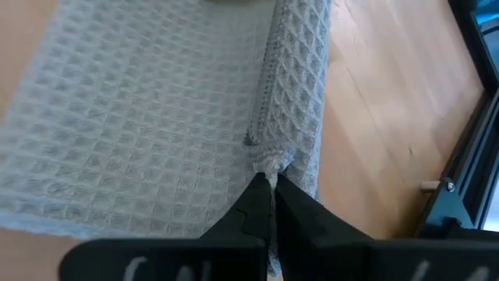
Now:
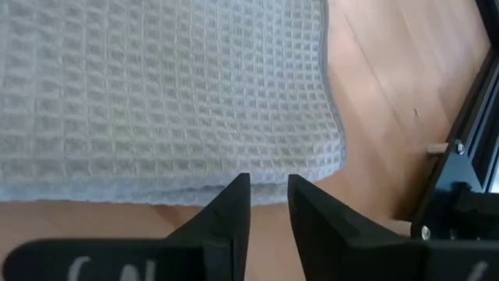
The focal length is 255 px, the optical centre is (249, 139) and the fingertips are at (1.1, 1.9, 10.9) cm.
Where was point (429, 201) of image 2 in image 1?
[419, 234]
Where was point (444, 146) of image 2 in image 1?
[436, 183]
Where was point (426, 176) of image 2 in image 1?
[420, 210]
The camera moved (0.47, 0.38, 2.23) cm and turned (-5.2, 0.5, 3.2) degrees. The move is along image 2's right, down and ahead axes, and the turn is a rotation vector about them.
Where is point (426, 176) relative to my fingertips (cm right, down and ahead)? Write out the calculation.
Match in image 1: (420, 210)
Lens distortion: small
With the camera's turn undone = (420, 210) rotated by (5.2, -0.5, -3.2) degrees = (417, 176)
Parallax in x = 417 - 426 = -9 px, too small to triangulate
Estimated depth ~ 25.7 cm
Right of the camera ~ 18.1 cm
Down from the camera ~ 3.7 cm
Offset = (right, down, depth) - fingertips = (18.1, 3.7, 25.7) - (1.1, 1.9, 10.9) = (17.0, 1.8, 14.8) cm
If I closed now, would that point be between the fingertips? no
